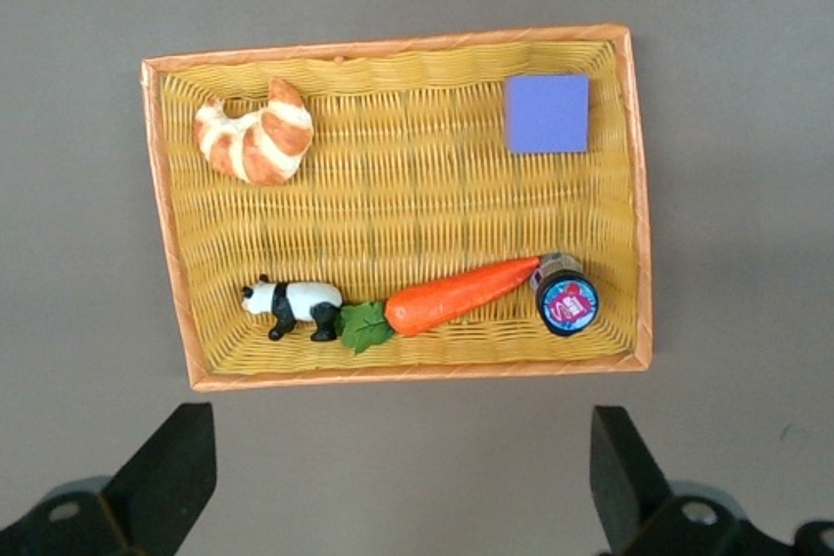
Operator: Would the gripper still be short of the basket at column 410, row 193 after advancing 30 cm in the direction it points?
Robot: Yes.
